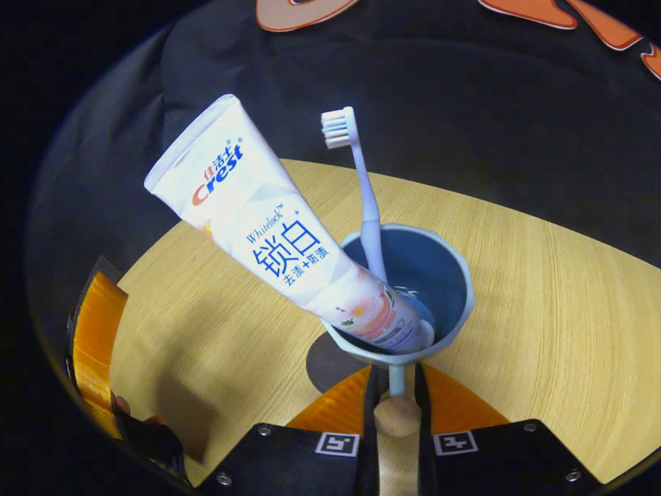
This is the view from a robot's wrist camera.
what depth is the point at (524, 169) at
251 mm
Which is closer to where the photo was taken from, the point at (211, 307) or the point at (469, 417)?
The point at (469, 417)
How far from the camera would you say the point at (499, 261) is?
227 mm
What's the range from the camera to the point at (383, 101)?
285 mm
If you stretched a string from the point at (449, 199) straight to the point at (383, 101), how long would it be?
188 mm
